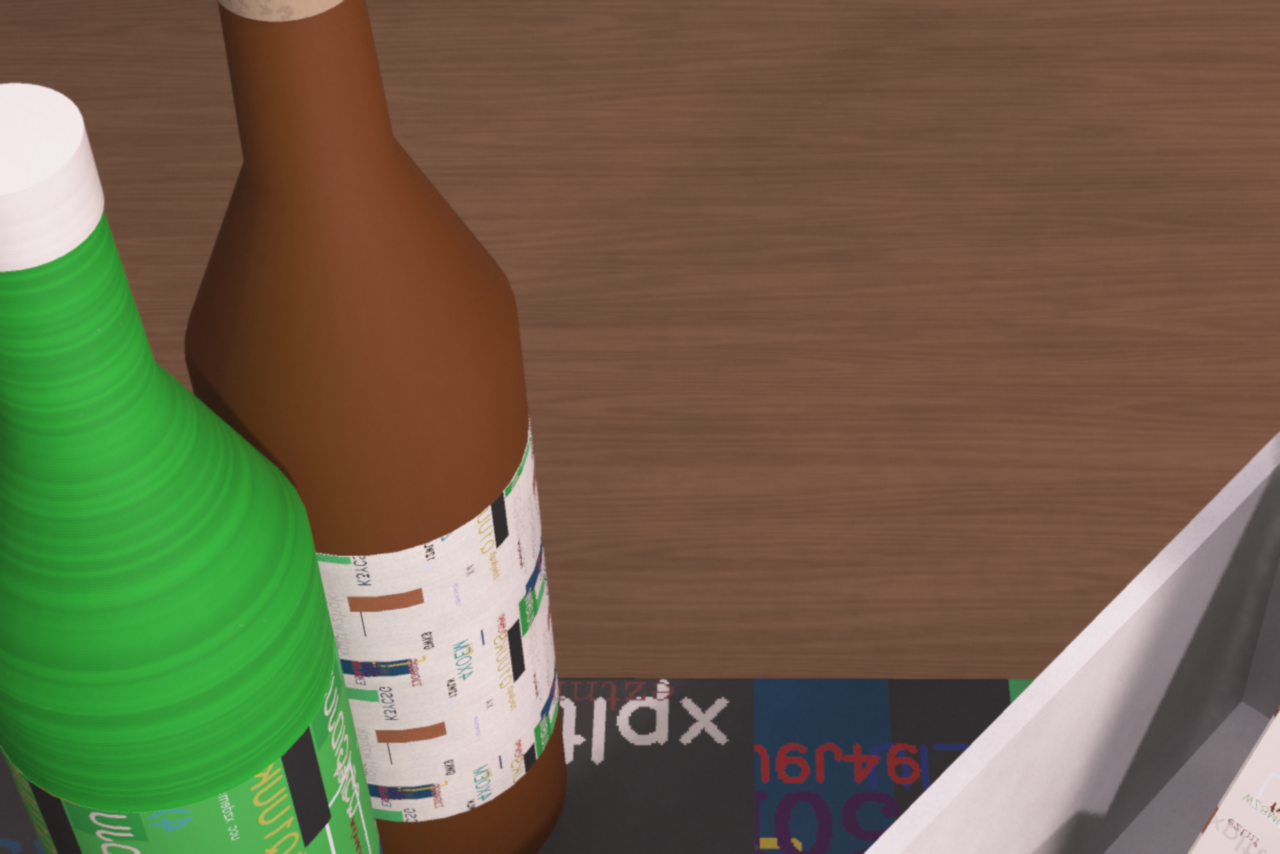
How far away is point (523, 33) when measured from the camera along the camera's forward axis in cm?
196.9

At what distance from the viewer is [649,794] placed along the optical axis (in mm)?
659

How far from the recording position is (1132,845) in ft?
2.094

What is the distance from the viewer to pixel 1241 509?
57.1 cm

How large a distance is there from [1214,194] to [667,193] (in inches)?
16.78

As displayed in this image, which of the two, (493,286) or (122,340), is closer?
(122,340)

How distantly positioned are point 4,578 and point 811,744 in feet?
0.937

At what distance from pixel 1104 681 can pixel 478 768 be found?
16.2 centimetres

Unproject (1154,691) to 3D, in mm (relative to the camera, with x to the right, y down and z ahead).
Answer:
(132, 68, 594)

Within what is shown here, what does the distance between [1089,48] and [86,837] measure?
156.8cm

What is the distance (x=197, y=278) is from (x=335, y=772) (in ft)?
4.282

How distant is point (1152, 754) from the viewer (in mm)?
623

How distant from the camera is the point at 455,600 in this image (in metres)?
0.548

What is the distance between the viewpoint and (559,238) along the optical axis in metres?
1.795

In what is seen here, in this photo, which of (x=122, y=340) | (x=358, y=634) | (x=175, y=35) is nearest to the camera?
(x=122, y=340)

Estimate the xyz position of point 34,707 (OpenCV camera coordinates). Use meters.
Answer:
(-0.120, 0.056, 0.460)

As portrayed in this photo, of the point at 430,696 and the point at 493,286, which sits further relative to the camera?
the point at 430,696

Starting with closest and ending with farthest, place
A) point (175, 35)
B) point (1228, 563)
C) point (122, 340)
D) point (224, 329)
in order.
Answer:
point (122, 340)
point (224, 329)
point (1228, 563)
point (175, 35)

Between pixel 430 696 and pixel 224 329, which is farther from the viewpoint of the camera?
pixel 430 696

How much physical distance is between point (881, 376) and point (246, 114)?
1.242 meters

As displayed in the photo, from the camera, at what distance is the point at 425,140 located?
1.879 meters

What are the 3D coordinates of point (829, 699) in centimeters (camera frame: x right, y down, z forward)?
(5.6, 8.0, 67.9)

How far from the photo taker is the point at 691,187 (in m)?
1.829
